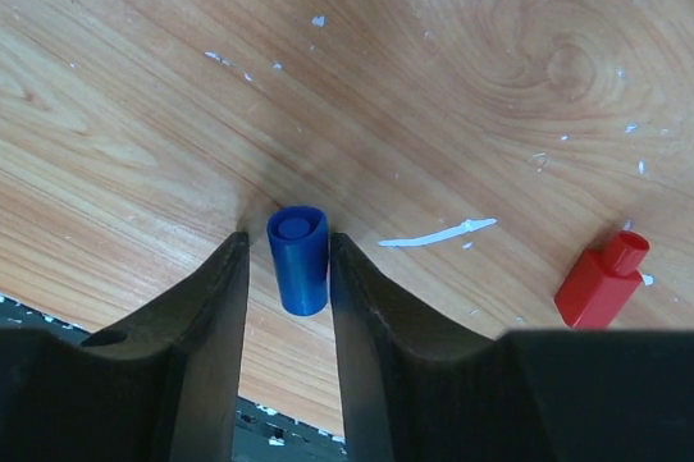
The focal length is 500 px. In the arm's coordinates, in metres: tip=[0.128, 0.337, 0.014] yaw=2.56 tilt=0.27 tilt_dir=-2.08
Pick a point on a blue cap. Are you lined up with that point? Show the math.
Blue cap: pixel (298, 228)
Spot straight below the gripper: (271, 242)
Offset right in the image ≈ 0.007 m
Offset up in the image ≈ 0.013 m
Image right, in the arm's axes = (cos(yaw), sin(yaw)) = (cos(2.56), sin(2.56)) = (-0.836, 0.549)
Image up, in the arm's axes = (-sin(yaw), cos(yaw)) = (-0.549, -0.836)
Move = offset right · image right + offset up · image up = 0.007 · (-0.836, 0.549) + 0.013 · (-0.549, -0.836) = (-0.013, -0.007) m
Goal = tip + move = (0.128, 0.337) + (-0.013, -0.007) = (0.115, 0.330) m
Distance to move = √((-0.013)² + (-0.007)²) = 0.015 m
Lined up (within 0.02 m)? 0.015 < 0.02, so yes
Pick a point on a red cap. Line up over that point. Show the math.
Red cap: pixel (606, 277)
Spot straight below the gripper: (271, 242)
Offset right in the image ≈ 0.096 m
Offset up in the image ≈ -0.003 m
Image right, in the arm's axes = (cos(yaw), sin(yaw)) = (cos(2.56), sin(2.56)) = (-0.836, 0.549)
Image up, in the arm's axes = (-sin(yaw), cos(yaw)) = (-0.549, -0.836)
Move = offset right · image right + offset up · image up = 0.096 · (-0.836, 0.549) + (-0.003) · (-0.549, -0.836) = (-0.079, 0.055) m
Goal = tip + move = (0.128, 0.337) + (-0.079, 0.055) = (0.049, 0.392) m
Distance to move = √((-0.079)² + 0.055²) = 0.096 m
Already lined up (within 0.02 m)? 0.096 ≥ 0.02, so no
